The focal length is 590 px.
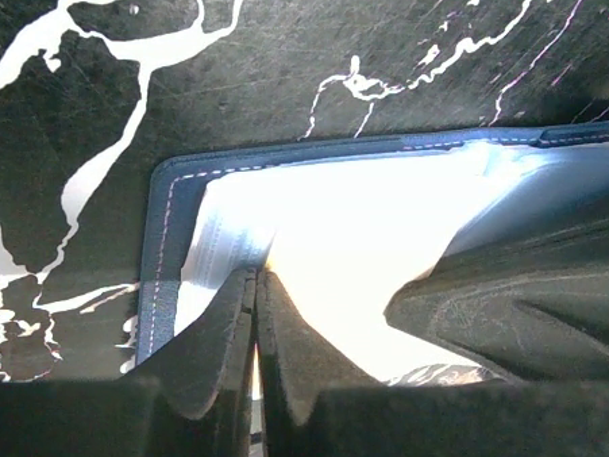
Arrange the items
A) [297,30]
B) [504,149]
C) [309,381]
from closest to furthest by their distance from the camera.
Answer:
[309,381]
[297,30]
[504,149]

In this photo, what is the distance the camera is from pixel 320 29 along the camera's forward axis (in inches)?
4.04

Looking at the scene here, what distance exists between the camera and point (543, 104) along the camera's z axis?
0.499 feet

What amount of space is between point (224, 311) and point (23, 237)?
1.74 inches

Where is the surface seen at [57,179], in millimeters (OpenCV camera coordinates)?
(-46, -9, 105)

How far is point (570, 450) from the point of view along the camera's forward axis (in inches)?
1.28

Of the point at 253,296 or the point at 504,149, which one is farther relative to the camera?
the point at 504,149

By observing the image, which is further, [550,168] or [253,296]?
[550,168]

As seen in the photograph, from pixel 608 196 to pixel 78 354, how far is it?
0.153 metres

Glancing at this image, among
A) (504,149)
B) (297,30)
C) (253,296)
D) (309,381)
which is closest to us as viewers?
(309,381)

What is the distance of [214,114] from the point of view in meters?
0.109

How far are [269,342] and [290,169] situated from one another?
4.6 centimetres

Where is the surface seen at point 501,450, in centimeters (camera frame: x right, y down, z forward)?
(1.1, 1.2, 3.2)

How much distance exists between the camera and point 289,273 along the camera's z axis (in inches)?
6.17

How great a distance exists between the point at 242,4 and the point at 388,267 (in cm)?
9.6

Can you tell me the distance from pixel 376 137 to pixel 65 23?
0.074m

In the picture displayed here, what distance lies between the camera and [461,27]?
0.117m

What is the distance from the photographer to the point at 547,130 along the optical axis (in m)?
0.160

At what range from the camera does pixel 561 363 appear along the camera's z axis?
171mm

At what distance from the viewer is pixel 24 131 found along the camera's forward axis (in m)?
0.094

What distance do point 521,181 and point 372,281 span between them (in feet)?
0.163

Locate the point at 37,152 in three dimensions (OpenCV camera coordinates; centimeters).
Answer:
(-4.7, -1.3, 9.9)

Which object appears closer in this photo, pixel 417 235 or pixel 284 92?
pixel 284 92
